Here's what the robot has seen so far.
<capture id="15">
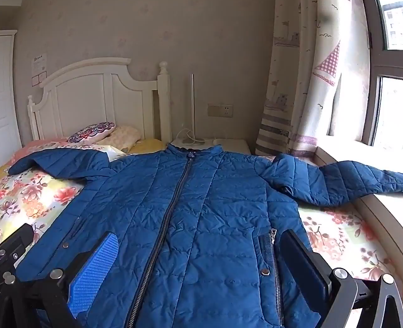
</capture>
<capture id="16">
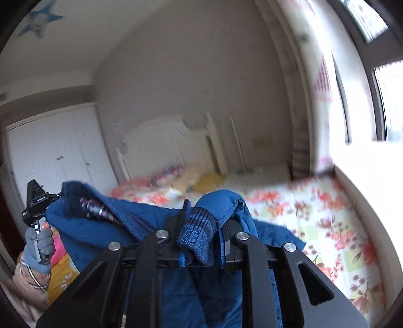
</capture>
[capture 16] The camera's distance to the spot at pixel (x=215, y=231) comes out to 8.7 cm.
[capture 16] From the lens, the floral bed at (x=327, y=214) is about 31.4 cm away.
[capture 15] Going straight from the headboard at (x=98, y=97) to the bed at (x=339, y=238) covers 162.1 cm.
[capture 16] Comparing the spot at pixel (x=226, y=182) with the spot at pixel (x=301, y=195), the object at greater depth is the spot at pixel (x=226, y=182).
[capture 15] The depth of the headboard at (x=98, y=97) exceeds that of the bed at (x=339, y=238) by 99.1 cm.
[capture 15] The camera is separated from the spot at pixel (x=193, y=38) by 112.8 cm.
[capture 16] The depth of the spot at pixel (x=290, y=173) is 101.0 cm.
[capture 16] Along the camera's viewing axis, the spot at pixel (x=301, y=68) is 39.3 cm out.
